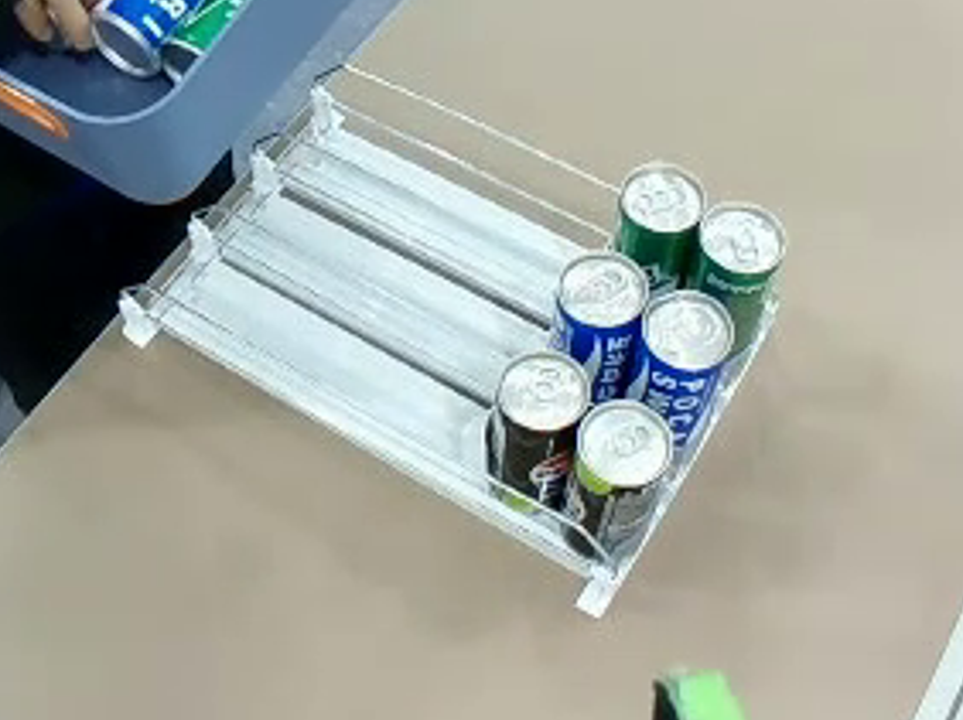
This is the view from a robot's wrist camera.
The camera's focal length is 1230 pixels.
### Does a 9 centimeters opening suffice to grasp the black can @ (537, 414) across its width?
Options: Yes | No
Yes

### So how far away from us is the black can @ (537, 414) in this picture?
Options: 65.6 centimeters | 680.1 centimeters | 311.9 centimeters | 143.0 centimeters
65.6 centimeters

